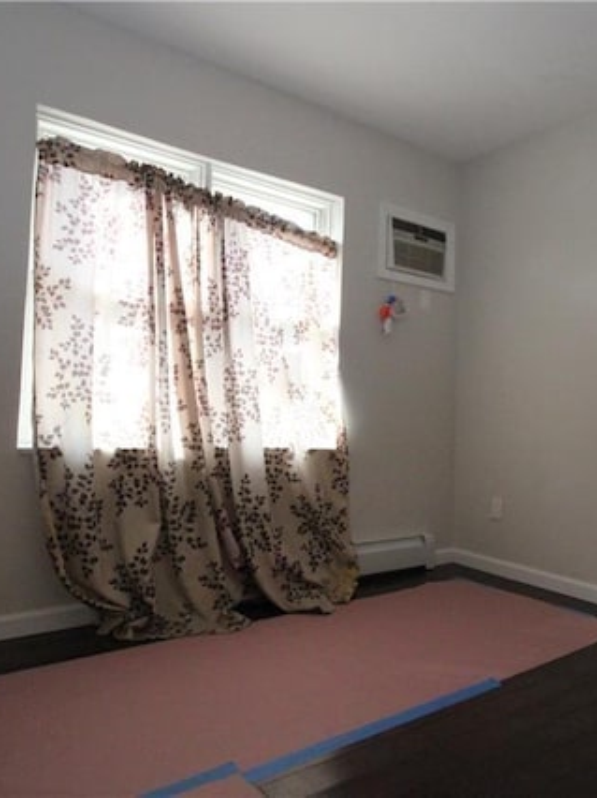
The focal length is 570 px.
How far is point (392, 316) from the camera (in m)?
3.248
